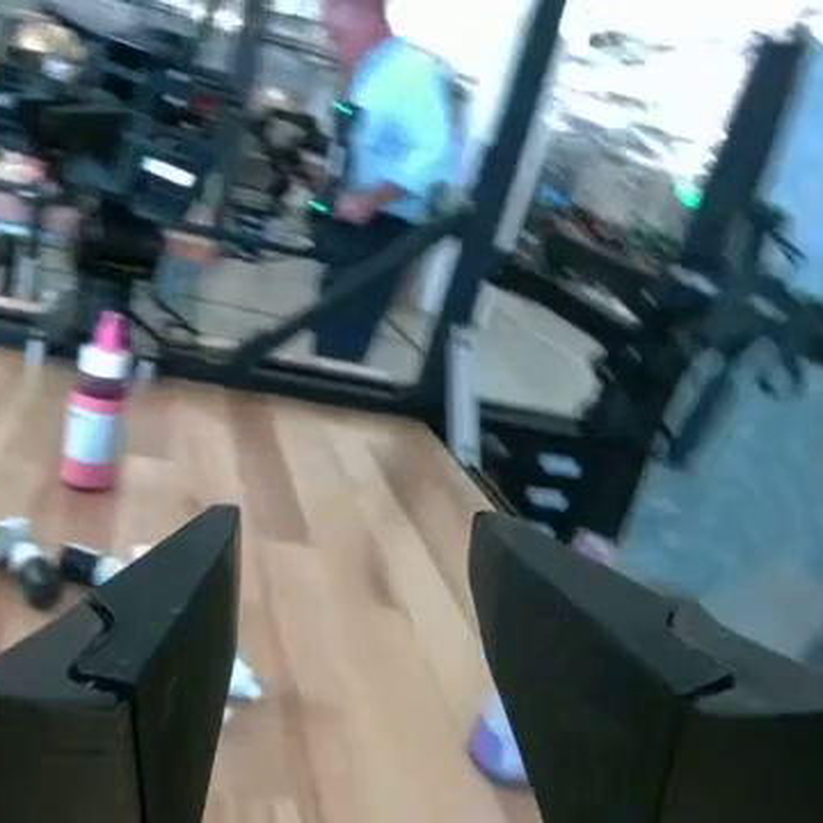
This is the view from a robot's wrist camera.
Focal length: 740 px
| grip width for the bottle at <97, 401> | 36 mm |
